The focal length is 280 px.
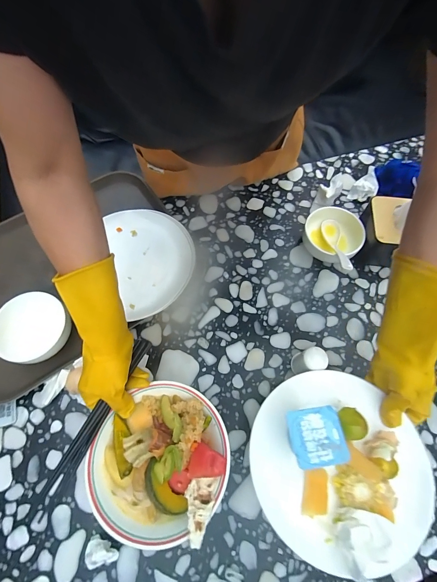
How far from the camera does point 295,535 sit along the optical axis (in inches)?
13.30

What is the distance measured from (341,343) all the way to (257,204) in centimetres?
34.4

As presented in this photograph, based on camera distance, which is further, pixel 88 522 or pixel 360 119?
pixel 360 119

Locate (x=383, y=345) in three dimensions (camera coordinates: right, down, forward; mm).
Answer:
(215, 71, 369)

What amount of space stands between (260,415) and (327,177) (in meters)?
0.560

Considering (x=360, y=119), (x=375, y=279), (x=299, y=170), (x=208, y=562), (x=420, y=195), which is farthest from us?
(x=360, y=119)

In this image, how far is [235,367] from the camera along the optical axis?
495 mm

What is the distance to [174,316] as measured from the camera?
0.537 meters

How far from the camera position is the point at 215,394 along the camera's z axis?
1.567ft

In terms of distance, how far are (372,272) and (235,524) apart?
1.628 feet

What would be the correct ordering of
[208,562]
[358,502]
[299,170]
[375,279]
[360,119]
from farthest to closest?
1. [360,119]
2. [299,170]
3. [375,279]
4. [208,562]
5. [358,502]

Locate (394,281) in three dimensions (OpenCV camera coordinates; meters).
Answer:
(0.212, -0.012, 0.339)

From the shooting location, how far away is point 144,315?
48.6 centimetres

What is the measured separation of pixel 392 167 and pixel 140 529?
792 millimetres

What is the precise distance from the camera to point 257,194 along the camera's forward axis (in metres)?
0.645

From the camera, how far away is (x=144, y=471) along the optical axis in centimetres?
38.6

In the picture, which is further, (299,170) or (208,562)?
(299,170)

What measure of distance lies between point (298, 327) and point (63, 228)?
1.338 feet

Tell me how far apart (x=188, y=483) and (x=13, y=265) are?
0.506 metres

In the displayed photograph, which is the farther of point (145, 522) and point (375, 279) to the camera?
point (375, 279)

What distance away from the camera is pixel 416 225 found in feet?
0.989

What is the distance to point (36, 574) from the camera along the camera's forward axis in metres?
0.383

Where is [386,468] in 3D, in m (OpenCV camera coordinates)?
(0.206, 0.218, 0.347)
